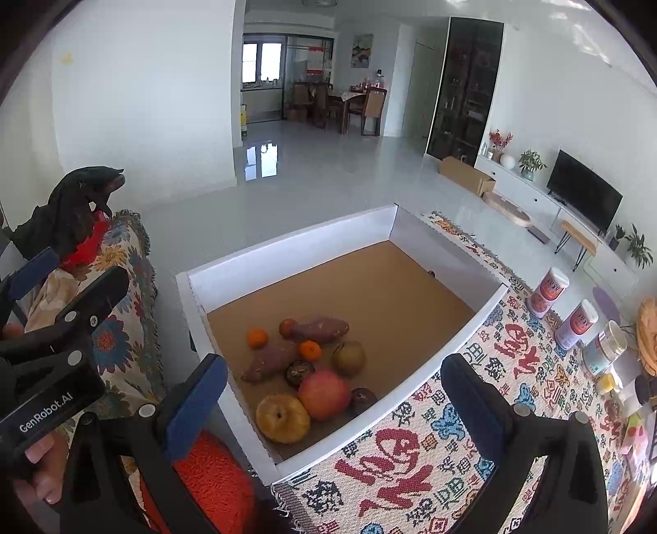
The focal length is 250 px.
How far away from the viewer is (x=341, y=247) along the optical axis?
0.527m

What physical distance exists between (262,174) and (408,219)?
6.635ft

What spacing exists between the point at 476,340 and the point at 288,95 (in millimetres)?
5815

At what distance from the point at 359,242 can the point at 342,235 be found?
0.208 ft

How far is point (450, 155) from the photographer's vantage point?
9.130 ft

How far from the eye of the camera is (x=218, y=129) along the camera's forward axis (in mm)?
1508

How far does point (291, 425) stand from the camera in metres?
0.256

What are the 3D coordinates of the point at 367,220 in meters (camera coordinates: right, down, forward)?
(0.073, -0.129, 0.517)

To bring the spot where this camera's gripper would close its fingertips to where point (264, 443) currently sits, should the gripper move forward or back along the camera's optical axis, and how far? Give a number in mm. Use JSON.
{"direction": "forward", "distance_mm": 85}

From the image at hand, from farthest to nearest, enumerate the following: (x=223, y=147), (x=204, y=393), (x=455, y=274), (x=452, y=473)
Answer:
(x=223, y=147) → (x=455, y=274) → (x=452, y=473) → (x=204, y=393)

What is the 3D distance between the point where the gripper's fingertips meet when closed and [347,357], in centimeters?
21.8

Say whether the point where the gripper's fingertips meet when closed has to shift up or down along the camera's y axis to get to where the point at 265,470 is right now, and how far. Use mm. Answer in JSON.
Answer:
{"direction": "down", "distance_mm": 135}

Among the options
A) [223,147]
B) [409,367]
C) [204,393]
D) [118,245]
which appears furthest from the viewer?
[223,147]

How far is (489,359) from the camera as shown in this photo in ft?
1.281

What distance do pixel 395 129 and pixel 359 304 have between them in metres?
4.542

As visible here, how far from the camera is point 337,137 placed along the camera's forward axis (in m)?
3.414

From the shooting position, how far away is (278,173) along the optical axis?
7.265 feet

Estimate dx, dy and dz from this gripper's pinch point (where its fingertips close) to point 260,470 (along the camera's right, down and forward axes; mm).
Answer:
(-67, 134, 47)

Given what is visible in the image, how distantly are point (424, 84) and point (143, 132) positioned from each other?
4560mm

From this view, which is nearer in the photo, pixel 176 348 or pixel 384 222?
pixel 384 222

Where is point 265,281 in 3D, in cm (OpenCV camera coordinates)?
(-12.3, -0.2, 45.5)

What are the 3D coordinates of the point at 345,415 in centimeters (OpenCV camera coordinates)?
(1.9, 18.2, 31.0)

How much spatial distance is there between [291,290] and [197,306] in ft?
0.645

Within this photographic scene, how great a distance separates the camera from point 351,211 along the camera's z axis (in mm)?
1785

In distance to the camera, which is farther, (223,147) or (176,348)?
(223,147)

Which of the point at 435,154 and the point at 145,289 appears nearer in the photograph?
the point at 145,289

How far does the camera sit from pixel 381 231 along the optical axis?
57.2cm
